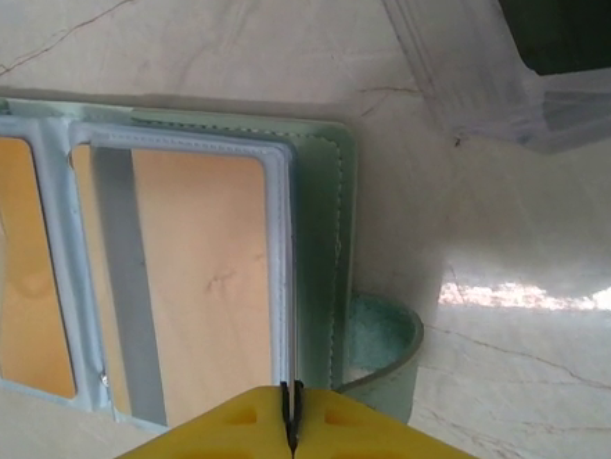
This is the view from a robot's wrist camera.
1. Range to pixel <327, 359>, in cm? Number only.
13.7
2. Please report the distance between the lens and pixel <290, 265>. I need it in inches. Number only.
5.2
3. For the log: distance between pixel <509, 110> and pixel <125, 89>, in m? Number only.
0.092
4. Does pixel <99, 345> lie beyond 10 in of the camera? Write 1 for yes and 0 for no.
0
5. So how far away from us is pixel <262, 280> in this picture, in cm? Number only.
13.5
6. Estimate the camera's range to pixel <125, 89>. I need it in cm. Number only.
13.6
